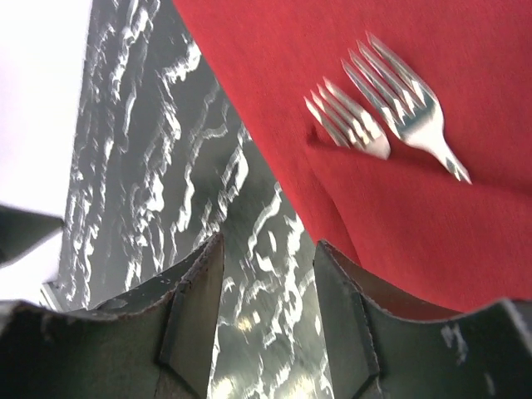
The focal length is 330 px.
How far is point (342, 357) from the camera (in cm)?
9.1
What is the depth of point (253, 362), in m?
0.28
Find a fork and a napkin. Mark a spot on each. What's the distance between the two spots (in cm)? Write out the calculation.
Fork: pixel (409, 107), depth ≈ 18.1 cm
Napkin: pixel (450, 240), depth ≈ 17.1 cm
Gap across the image ≈ 7.5 cm
Depth gap = 18.1 − 17.1 = 1.0 cm
Total distance = √(gap across the image² + depth gap²) = √(7.5² + 1.0²) = 7.6 cm
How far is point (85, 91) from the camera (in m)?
0.46
